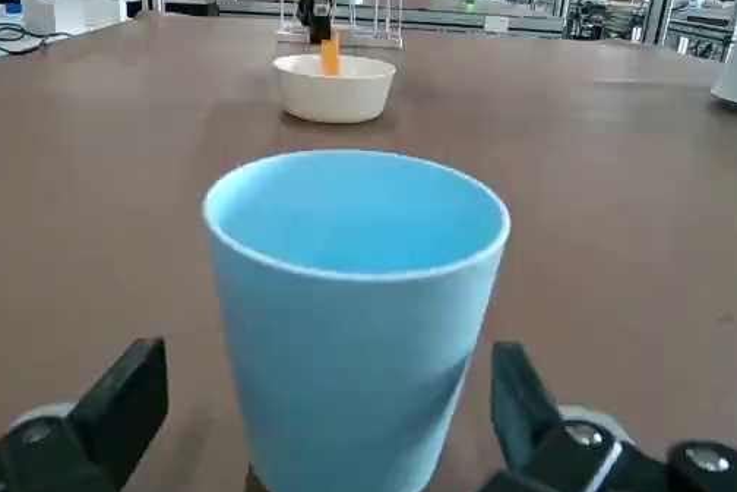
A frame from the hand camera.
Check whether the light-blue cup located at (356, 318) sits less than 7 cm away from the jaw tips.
yep
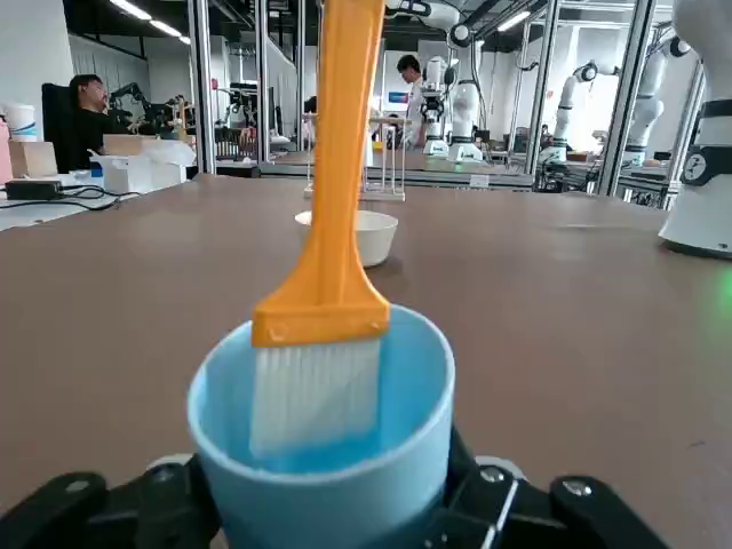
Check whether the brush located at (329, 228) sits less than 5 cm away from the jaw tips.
nope
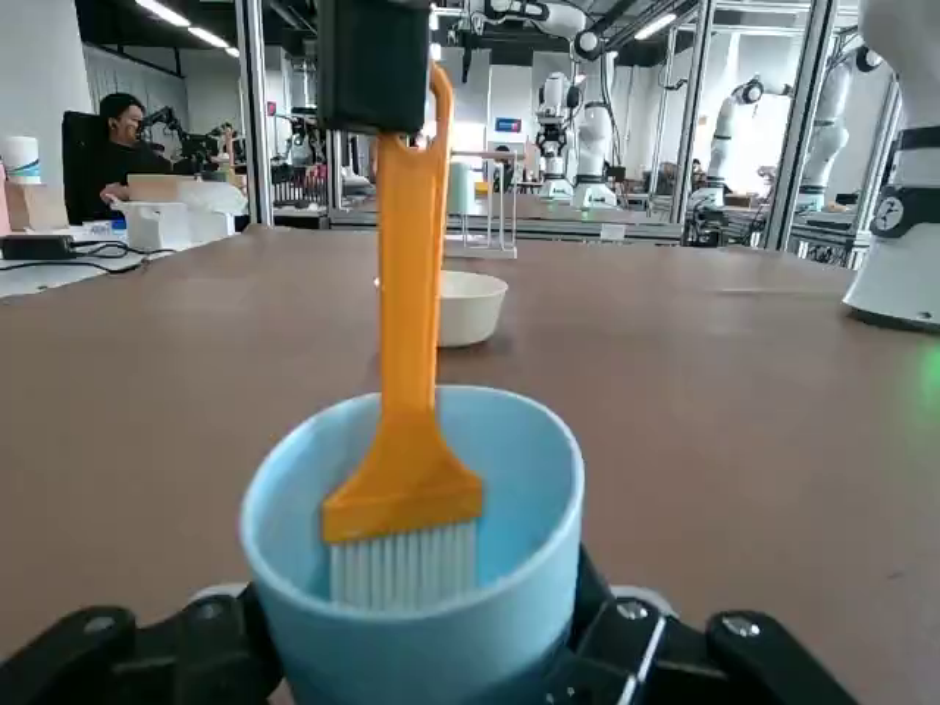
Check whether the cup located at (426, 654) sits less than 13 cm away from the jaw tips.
yep
